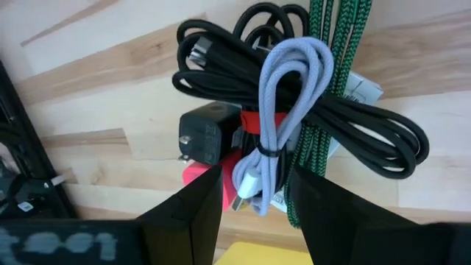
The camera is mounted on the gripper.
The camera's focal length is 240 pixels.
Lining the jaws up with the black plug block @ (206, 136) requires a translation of 2.9 cm left and 0.4 cm up.
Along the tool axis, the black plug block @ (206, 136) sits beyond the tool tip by 4.2 cm.
